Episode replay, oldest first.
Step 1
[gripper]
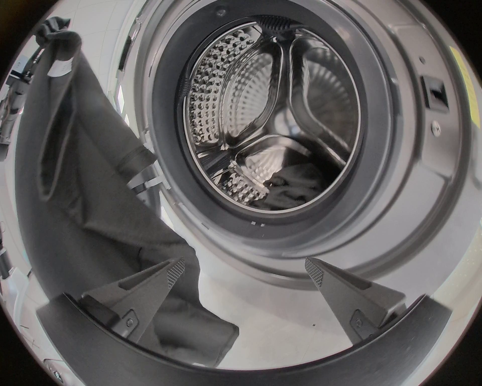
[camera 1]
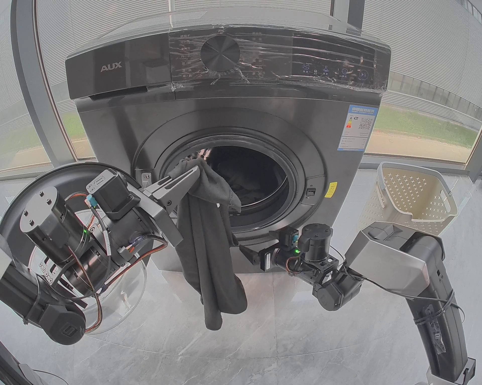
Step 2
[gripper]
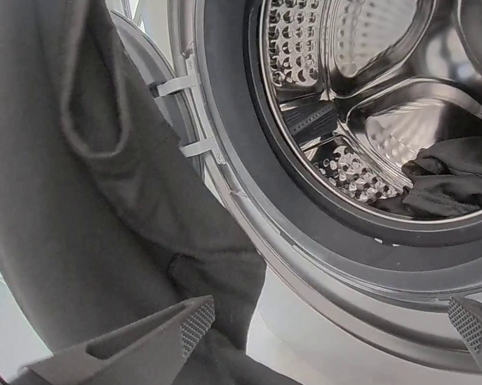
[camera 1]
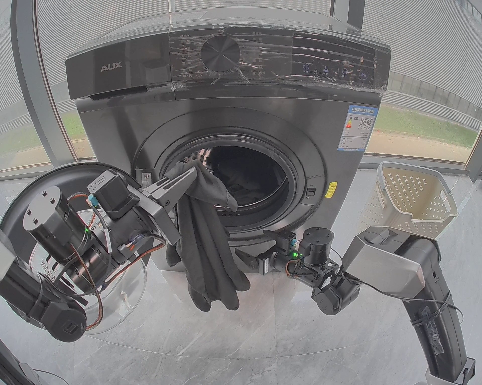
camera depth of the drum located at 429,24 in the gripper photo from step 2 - 23 cm
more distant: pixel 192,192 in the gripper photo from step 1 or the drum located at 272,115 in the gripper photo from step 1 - The drum located at 272,115 in the gripper photo from step 1
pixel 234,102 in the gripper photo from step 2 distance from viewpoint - 27 cm
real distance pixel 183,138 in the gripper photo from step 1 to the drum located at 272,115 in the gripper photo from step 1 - 25 cm
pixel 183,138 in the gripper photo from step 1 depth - 26 cm
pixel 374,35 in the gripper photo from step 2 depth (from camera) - 33 cm
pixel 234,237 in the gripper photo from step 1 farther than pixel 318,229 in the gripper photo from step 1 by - 9 cm
